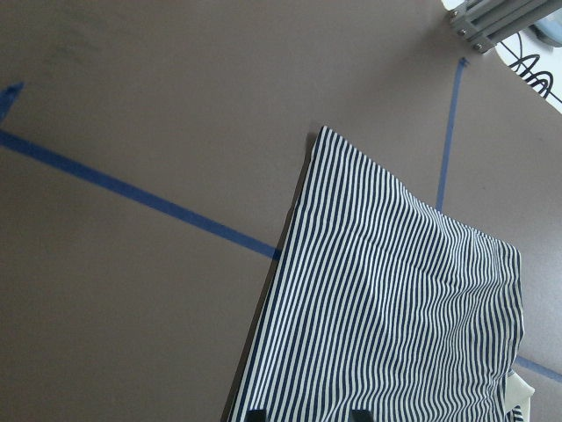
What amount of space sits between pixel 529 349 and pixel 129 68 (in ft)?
1.598

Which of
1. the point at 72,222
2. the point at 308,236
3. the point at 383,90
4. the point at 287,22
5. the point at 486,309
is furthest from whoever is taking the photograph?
the point at 486,309

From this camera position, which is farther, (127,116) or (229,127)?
(229,127)

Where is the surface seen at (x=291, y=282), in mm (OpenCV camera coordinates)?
(7, 54, 317)

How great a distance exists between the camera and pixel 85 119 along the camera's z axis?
0.864ft

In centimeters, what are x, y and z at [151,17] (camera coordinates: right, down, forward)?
(-9.4, -14.2, 29.4)

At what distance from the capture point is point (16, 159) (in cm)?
24.2

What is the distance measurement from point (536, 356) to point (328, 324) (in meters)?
0.287

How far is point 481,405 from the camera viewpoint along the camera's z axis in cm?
40.1

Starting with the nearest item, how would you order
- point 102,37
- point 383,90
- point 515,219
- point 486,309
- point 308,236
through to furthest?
point 102,37
point 308,236
point 383,90
point 486,309
point 515,219

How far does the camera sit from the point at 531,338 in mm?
456

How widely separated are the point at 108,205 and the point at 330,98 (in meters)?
0.209

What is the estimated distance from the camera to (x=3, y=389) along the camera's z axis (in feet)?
0.736

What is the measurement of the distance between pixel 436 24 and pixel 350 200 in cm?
25.0

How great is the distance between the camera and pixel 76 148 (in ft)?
0.848

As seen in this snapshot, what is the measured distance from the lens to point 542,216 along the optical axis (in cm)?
49.9

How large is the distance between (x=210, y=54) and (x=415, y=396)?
13.38 inches

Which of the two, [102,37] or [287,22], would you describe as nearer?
[102,37]

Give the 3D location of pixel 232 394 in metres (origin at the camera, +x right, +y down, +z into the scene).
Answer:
(-0.034, 0.127, 0.286)

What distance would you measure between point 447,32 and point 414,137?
0.149 metres

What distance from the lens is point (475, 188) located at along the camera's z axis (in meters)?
0.443

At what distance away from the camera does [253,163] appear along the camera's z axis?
1.045ft

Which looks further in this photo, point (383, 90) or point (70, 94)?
point (383, 90)
